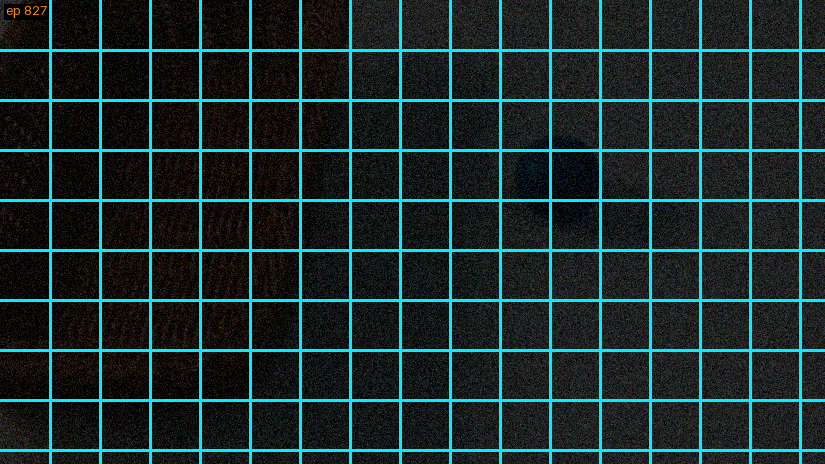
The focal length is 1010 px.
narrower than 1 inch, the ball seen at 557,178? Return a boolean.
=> false
